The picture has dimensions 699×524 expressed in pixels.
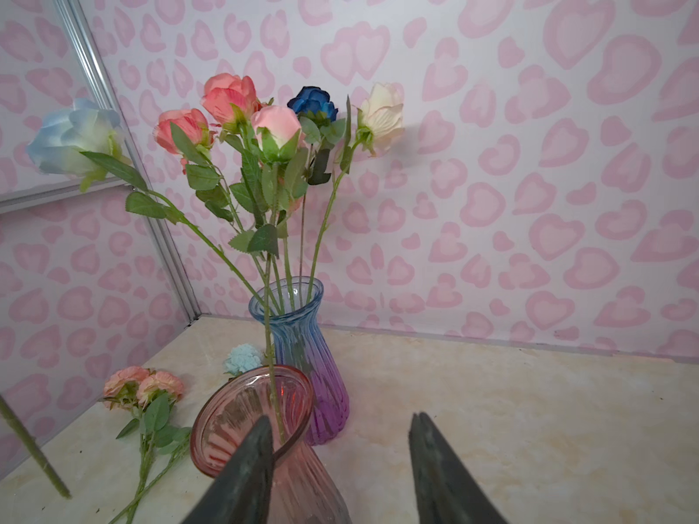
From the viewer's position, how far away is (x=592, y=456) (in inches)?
14.44

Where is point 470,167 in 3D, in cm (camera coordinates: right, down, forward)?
(19.9, -14.7, 49.2)

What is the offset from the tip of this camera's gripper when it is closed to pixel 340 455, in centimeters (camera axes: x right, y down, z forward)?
(-1.0, 20.8, 32.3)

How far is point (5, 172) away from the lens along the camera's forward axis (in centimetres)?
52.9

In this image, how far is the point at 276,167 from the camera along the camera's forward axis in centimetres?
30.5

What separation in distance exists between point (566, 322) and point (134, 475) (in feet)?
2.47

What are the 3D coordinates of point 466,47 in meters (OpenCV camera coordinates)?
(0.170, -0.294, 0.436)

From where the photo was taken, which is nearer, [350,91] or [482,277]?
[350,91]

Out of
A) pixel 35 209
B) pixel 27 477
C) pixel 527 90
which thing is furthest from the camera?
pixel 35 209

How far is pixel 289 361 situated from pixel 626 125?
544 mm

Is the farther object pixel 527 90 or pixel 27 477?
pixel 27 477

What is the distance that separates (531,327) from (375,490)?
1.287 feet

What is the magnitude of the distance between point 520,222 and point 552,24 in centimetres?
25.4

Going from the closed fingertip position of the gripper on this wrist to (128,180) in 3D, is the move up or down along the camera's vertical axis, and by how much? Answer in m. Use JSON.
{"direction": "up", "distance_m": 0.131}

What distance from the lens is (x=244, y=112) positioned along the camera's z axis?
383 millimetres

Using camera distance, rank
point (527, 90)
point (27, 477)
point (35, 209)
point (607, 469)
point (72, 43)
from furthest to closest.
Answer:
1. point (72, 43)
2. point (35, 209)
3. point (27, 477)
4. point (527, 90)
5. point (607, 469)

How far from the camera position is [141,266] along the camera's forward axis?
2.493 ft

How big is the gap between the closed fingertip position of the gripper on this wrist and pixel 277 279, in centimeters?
32.0

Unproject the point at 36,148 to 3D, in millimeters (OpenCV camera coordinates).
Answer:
(-290, -98, 261)

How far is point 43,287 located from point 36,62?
425 millimetres

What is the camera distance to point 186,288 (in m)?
0.85

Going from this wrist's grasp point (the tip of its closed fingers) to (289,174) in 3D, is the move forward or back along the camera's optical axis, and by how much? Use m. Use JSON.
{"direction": "forward", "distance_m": 0.218}

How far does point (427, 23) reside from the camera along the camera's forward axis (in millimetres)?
442

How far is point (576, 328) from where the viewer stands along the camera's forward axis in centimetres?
53.2

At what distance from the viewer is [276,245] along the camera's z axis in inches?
10.28

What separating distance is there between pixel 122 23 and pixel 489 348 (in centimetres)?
96.4

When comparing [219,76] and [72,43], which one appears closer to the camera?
[219,76]
